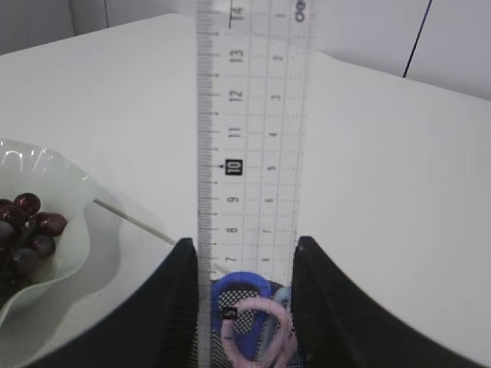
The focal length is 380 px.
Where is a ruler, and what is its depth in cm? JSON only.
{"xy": [253, 41], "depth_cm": 9.6}
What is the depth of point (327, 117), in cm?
55.2
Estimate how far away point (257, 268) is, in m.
0.11
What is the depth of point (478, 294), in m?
0.31
